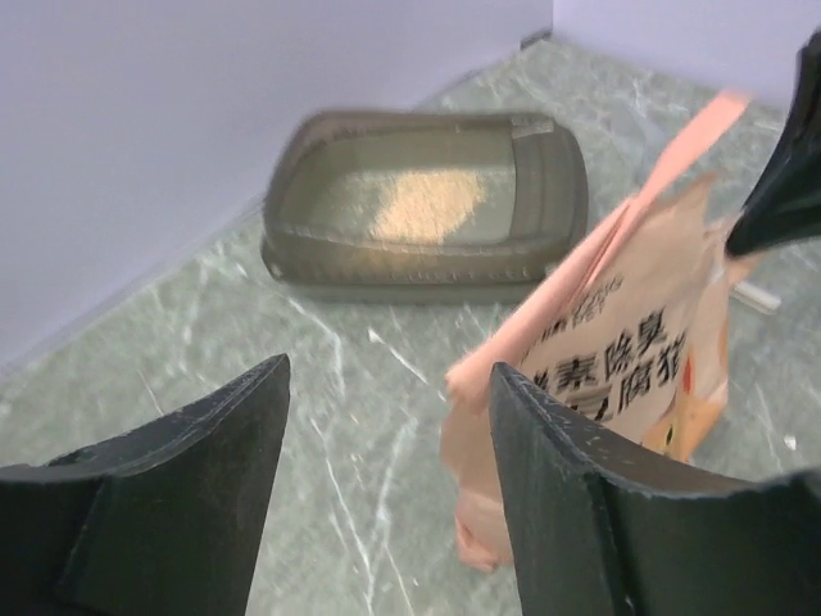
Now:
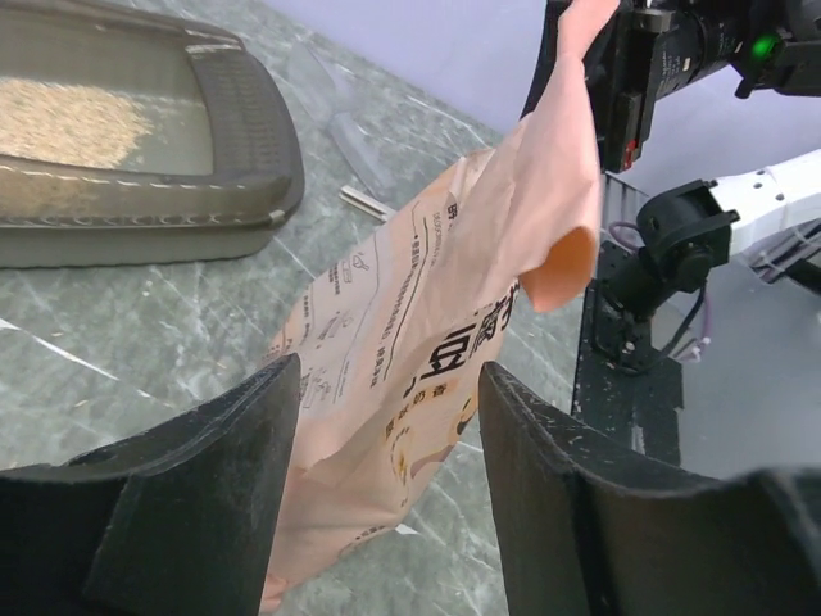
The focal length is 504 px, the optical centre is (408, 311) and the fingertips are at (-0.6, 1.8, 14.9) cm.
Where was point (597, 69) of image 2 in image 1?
out of view
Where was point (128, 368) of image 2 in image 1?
[435, 377]
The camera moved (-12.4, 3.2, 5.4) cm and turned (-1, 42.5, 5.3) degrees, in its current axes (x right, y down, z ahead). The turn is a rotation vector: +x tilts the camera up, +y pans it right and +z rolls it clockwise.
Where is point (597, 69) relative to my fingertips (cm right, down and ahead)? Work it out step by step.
Same point in image 1: out of view, so can't triangulate
Estimated depth: about 29.4 cm
Right of the camera = (x - centre x) * depth / focal length = (597 - 408) * 29.4 / 504 = 11.0 cm
Down from the camera = (y - centre y) * depth / focal length = (69 - 311) * 29.4 / 504 = -14.1 cm
From the fingertips = (right, down, depth) - fingertips = (11.0, -14.1, 29.4) - (-0.6, 1.8, 14.9) = (11.6, -15.9, 14.5) cm
Is that point where the fingertips would close? no
